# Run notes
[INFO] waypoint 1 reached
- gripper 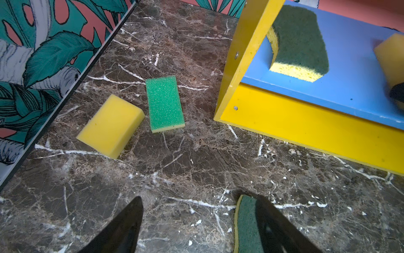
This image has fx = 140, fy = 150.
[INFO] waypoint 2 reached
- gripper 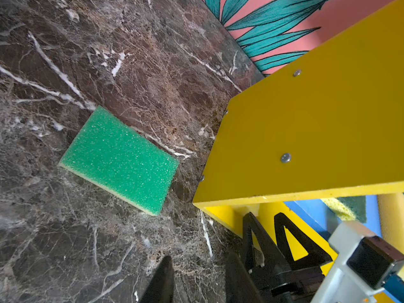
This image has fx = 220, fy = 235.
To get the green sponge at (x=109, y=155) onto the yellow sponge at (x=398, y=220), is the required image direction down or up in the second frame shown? down
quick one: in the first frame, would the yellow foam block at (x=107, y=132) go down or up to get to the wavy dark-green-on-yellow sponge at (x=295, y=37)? up
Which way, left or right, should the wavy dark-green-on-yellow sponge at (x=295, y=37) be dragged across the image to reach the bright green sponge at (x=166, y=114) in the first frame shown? left
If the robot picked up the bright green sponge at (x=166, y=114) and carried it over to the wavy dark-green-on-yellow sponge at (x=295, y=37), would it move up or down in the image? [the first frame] up
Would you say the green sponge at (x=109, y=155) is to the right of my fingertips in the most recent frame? No.
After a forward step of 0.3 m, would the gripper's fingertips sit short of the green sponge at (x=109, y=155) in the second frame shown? No.
